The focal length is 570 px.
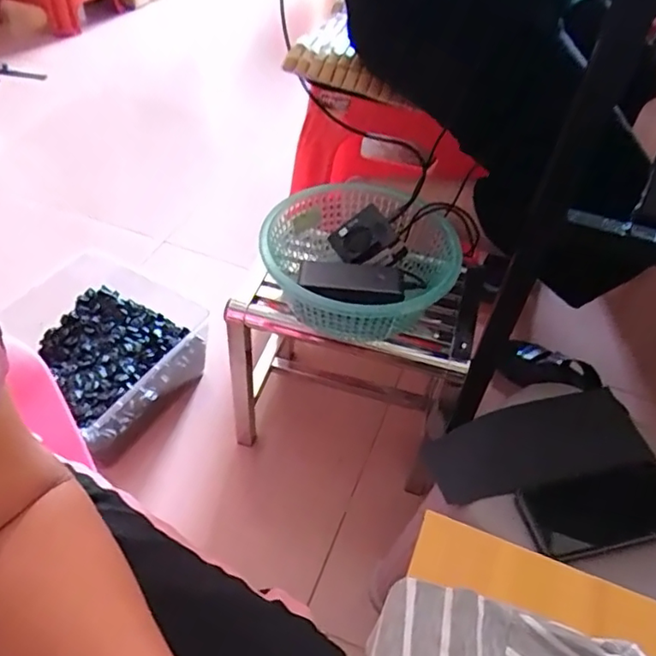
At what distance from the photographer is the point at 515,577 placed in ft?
1.125

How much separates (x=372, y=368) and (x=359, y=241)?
25.8cm

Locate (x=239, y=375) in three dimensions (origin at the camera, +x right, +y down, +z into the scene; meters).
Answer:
(-0.127, 0.068, 0.820)

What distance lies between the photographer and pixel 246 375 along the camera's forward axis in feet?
2.715

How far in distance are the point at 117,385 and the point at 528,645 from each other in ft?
2.544

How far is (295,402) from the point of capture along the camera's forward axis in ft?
3.169

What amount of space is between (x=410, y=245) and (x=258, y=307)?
234 millimetres

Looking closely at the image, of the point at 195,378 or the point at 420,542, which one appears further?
the point at 195,378

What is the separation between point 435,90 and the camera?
2.406ft

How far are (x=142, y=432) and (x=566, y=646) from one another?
847 millimetres

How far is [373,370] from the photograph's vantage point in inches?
37.05

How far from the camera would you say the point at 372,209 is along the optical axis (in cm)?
78.5

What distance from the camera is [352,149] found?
1199mm

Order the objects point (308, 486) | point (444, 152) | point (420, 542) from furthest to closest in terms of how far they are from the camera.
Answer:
point (308, 486) > point (444, 152) > point (420, 542)

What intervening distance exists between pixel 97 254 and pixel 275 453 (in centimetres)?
49.4

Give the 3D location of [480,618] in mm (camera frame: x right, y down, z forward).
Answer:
(82, 157, 309)

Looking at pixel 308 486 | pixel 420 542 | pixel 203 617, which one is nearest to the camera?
pixel 203 617

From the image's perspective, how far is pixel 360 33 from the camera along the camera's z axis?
0.763m

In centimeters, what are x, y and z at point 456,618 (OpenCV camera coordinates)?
(6.8, 15.4, 30.3)

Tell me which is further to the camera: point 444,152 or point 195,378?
point 195,378

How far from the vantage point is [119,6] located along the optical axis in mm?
2409

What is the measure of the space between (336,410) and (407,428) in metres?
0.119
